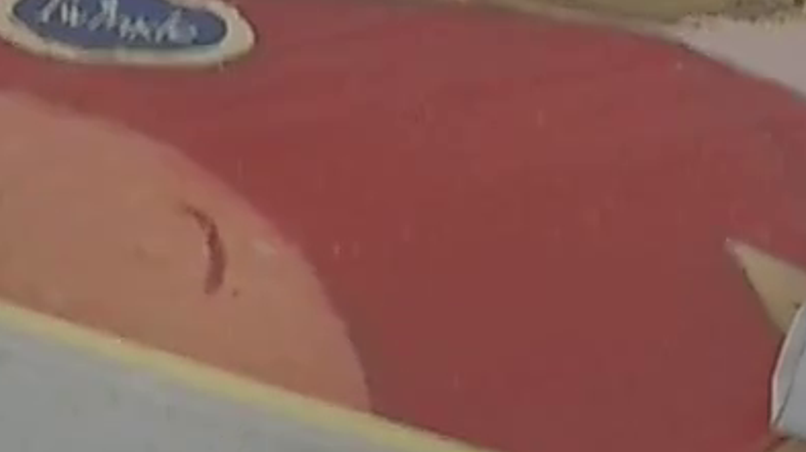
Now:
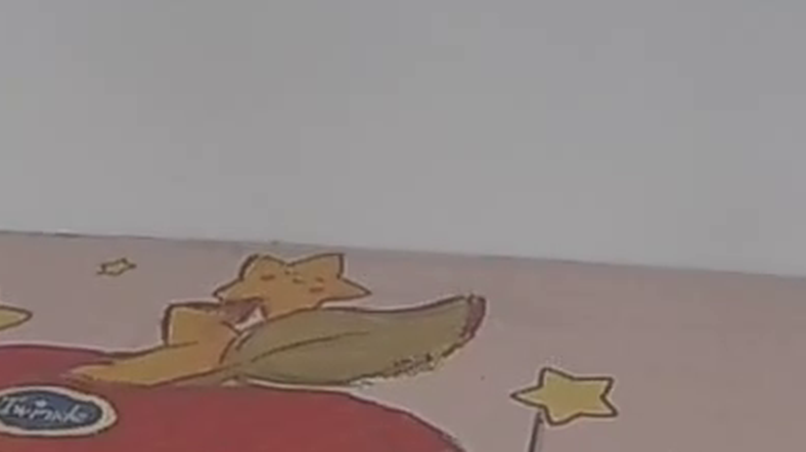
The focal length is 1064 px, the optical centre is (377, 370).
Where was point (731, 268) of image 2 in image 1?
out of view
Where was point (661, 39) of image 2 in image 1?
out of view
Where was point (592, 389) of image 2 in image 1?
out of view
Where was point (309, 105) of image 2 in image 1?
out of view
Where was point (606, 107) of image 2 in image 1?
out of view
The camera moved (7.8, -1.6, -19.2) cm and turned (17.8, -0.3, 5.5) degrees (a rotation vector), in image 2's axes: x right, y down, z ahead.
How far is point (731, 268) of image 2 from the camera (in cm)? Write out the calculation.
In image 1: out of view, so can't triangulate
Depth ≈ 51.8 cm
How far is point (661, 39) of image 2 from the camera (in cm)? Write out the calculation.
In image 1: out of view, so can't triangulate
Depth ≈ 47.3 cm
